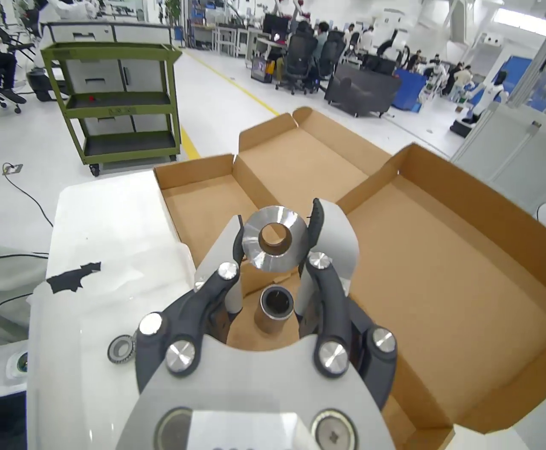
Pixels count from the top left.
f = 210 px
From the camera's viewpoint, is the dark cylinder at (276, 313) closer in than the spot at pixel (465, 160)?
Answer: Yes.
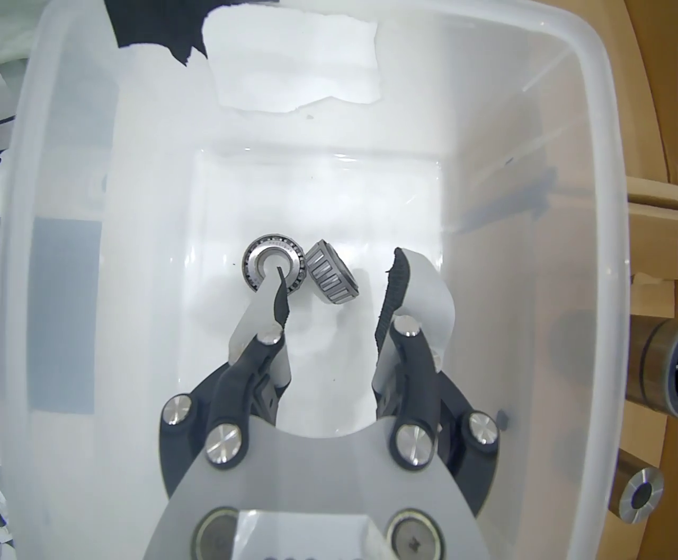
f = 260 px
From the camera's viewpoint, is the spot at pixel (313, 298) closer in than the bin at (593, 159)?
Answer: No.
